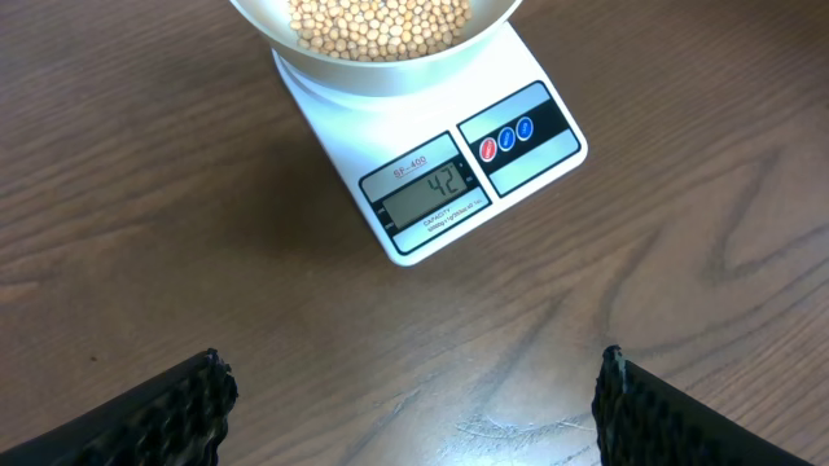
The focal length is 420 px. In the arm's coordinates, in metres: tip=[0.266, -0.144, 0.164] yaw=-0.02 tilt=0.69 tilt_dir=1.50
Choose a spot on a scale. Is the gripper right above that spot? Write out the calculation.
Scale: pixel (426, 162)
Spot straight below the gripper: (403, 351)
Gap right in the image ~ 0.013 m
Gap up in the image ~ 0.118 m
Image right, in the arm's axes = (cos(yaw), sin(yaw)) = (cos(-0.02), sin(-0.02)) = (1.000, -0.020)
Image up, in the arm's axes = (-sin(yaw), cos(yaw)) = (0.020, 1.000)
Move = gap right * image right + gap up * image up = 0.013 * (1.000, -0.020) + 0.118 * (0.020, 1.000) = (0.015, 0.118) m
Target = tip + move = (0.266, -0.144) + (0.015, 0.118) = (0.281, -0.026) m
Length of the move = sqrt(0.015**2 + 0.118**2) = 0.119 m
Lined up (within 0.02 m)? 0.119 >= 0.02, so no
